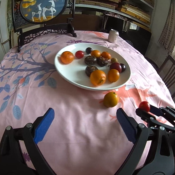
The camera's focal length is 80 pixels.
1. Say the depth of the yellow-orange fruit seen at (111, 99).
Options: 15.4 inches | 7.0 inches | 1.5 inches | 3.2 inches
7.0 inches
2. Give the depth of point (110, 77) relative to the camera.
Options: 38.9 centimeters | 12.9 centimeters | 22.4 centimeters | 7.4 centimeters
22.4 centimeters
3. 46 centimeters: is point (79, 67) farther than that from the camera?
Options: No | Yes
No
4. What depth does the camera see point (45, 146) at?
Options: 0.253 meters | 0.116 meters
0.116 meters
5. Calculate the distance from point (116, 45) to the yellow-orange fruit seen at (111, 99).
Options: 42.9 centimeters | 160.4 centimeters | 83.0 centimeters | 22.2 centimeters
42.9 centimeters
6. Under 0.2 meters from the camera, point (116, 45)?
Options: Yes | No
No
